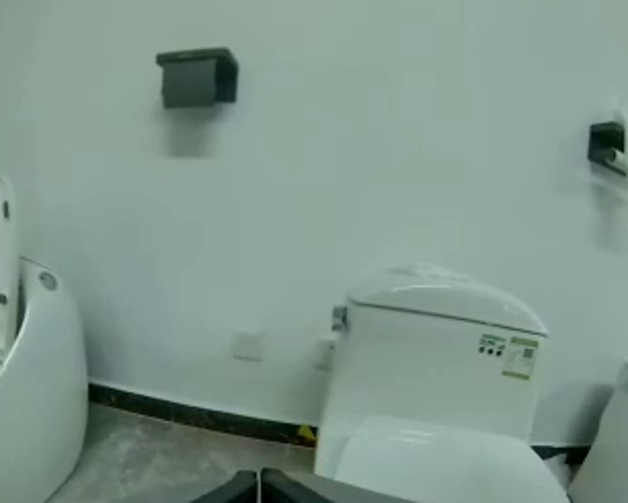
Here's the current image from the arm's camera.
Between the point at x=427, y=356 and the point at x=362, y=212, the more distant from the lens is the point at x=362, y=212.
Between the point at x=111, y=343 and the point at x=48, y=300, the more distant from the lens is the point at x=111, y=343.
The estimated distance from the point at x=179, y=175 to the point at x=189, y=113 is 16.3 cm.
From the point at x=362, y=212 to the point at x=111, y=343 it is 86.7 cm.
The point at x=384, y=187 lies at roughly 78.8 cm from the camera.
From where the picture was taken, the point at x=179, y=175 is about 77.4 cm away.
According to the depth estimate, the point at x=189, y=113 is 75.2 cm from the camera.
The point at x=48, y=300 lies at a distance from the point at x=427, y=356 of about 77.9 cm.
